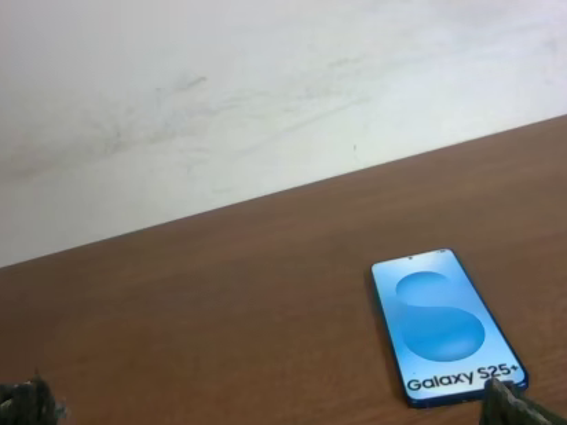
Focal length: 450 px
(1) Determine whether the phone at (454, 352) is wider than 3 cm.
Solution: yep
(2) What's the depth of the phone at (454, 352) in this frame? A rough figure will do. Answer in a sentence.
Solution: From the viewpoint of this photo, the phone at (454, 352) is 30 cm away.
